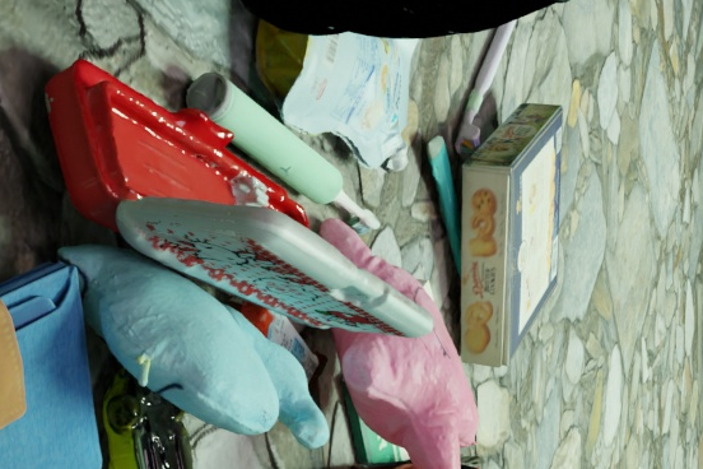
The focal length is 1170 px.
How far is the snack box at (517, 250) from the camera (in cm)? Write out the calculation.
Edges: (514, 111), (506, 365)
True size across the view: about 22.3 cm
Apparent size = sqrt((514 - 506)^2 + (365 - 111)^2) = 254 px
Depth = focal length * true size / apparent size = 1170 * 22.3 / 254 = 102.7 cm
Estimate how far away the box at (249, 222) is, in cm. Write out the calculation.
Edges: (46, 85), (427, 334)
True size across the view: about 22.0 cm
Apparent size = sqrt((427 - 46)^2 + (334 - 85)^2) = 455 px
Depth = focal length * true size / apparent size = 1170 * 22.0 / 455 = 56.6 cm
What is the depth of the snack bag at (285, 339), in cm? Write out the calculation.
Edges: (236, 302), (323, 400)
True size across the view: about 7.7 cm
Apparent size = sqrt((323 - 236)^2 + (400 - 302)^2) = 131 px
Depth = focal length * true size / apparent size = 1170 * 7.7 / 131 = 68.8 cm
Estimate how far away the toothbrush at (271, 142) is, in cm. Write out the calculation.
Edges: (193, 81), (375, 230)
True size across the view: about 14.2 cm
Apparent size = sqrt((375 - 193)^2 + (230 - 81)^2) = 235 px
Depth = focal length * true size / apparent size = 1170 * 14.2 / 235 = 70.7 cm
